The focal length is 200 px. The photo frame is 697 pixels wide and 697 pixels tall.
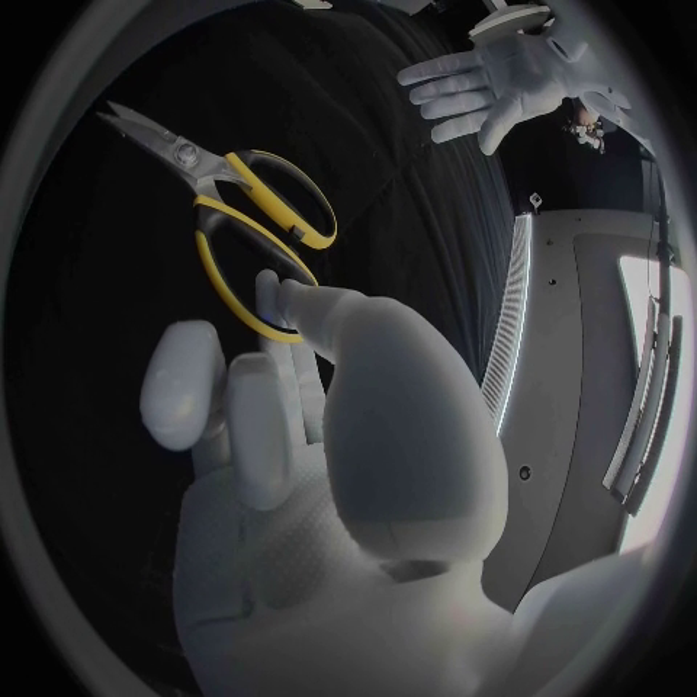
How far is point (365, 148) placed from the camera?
0.494 metres

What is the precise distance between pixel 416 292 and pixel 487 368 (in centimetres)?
107.8

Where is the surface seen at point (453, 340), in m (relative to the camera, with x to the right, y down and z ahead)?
(0.576, -0.030, 0.920)

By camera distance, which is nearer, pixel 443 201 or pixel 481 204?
pixel 443 201

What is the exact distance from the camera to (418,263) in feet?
2.248

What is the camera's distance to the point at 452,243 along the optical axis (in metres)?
0.815

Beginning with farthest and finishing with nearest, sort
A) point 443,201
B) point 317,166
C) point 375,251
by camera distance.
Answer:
point 443,201 → point 375,251 → point 317,166

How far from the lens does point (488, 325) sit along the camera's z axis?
124.3 cm

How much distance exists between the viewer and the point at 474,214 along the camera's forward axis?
0.957m

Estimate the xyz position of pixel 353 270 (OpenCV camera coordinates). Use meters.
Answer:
(0.031, -0.172, 0.529)

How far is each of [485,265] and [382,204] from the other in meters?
1.037

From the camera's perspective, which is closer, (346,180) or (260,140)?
(260,140)

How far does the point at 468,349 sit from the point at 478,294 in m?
0.302

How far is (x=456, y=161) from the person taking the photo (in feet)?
2.655

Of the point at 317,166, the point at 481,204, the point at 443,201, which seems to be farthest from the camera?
the point at 481,204

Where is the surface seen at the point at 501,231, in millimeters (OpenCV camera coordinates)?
(1485, -869, 1349)

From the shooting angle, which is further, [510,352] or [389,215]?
[510,352]

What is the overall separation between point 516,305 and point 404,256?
1485 mm

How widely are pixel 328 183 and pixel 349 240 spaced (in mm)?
138

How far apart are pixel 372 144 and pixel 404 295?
0.432m

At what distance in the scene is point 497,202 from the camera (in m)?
1.267

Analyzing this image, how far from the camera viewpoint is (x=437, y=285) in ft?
2.542

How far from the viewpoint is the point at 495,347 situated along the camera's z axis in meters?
1.305
